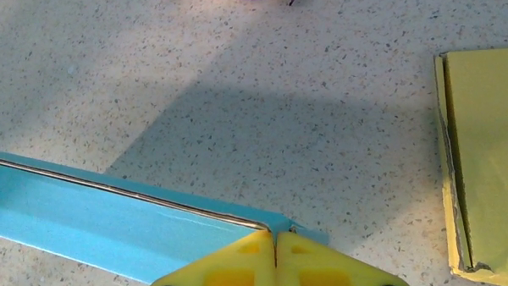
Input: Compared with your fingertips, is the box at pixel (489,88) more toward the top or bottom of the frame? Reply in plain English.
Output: The box at pixel (489,88) is nearer the top of the frame than the fingertips.
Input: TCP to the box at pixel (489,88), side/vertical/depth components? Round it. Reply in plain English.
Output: 13 cm right, 1 cm up and 12 cm forward.
